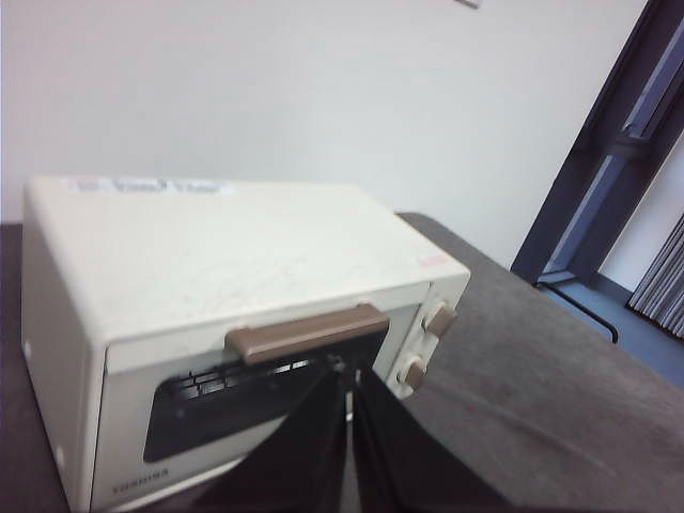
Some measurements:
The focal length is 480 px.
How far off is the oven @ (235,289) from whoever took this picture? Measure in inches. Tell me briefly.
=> Maybe 13.6 inches.
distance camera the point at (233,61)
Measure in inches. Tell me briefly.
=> Estimated at 29.0 inches.
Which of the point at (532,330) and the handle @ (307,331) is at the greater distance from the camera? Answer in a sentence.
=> The point at (532,330) sits farther back.
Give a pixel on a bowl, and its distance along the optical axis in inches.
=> The camera can't see the bowl from here.
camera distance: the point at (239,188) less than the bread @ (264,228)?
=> I can't tell, because I don't see any bread.
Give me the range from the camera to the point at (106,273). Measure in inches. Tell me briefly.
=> Depth: 12.5 inches.
